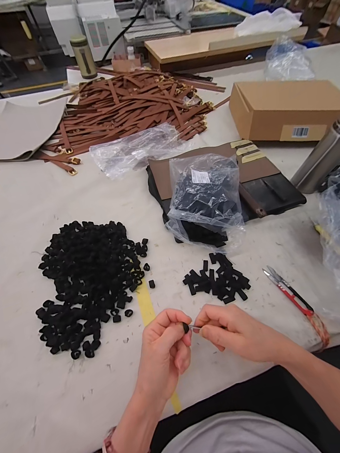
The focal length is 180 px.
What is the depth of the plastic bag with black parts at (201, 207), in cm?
40.9
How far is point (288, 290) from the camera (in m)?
0.339
